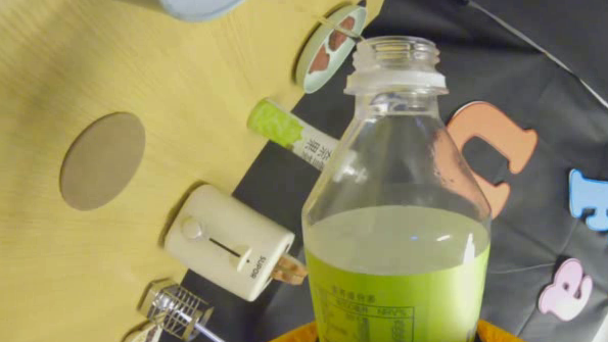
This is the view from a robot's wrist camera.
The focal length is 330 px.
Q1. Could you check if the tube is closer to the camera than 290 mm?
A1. no

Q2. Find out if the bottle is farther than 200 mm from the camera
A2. no

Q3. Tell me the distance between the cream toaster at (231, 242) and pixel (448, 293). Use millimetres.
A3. 436 mm

